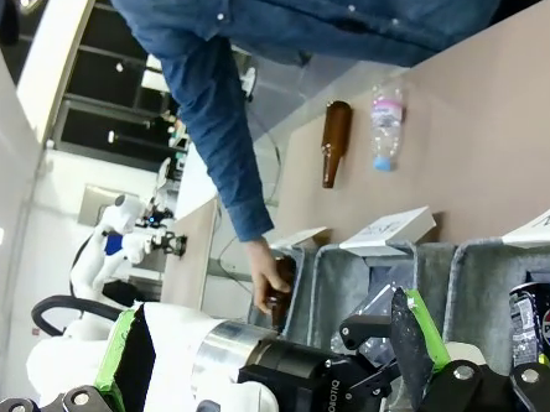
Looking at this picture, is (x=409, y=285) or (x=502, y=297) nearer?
(x=502, y=297)

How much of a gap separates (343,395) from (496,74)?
497 millimetres

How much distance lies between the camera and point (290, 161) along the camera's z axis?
1.279 meters

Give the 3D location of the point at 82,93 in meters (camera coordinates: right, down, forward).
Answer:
(-2.449, -1.446, 5.286)

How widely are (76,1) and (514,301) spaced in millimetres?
5902

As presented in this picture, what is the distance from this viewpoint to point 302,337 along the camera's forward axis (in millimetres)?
814

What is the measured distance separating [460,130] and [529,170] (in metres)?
0.158

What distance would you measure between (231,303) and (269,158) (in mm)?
1108

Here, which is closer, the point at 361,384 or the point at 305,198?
the point at 361,384

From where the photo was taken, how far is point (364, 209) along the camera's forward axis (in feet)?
2.827

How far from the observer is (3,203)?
12.817ft

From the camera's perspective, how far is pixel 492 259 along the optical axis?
0.477 m

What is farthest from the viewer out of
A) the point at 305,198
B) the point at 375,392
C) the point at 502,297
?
the point at 305,198

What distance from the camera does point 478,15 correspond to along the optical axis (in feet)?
2.172

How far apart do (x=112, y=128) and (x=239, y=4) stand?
5.249 m

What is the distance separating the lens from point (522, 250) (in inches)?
18.47

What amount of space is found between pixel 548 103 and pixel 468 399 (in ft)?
1.726

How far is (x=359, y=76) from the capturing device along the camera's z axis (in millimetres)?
2881

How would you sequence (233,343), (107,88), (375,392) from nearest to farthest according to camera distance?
(375,392), (233,343), (107,88)

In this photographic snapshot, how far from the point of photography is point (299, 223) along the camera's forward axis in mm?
1145

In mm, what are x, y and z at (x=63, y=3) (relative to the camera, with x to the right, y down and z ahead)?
(-2631, -2569, 4849)

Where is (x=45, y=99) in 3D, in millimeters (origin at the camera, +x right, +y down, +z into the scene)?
(-2755, -1290, 4848)

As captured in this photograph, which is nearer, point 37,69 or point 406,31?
point 406,31
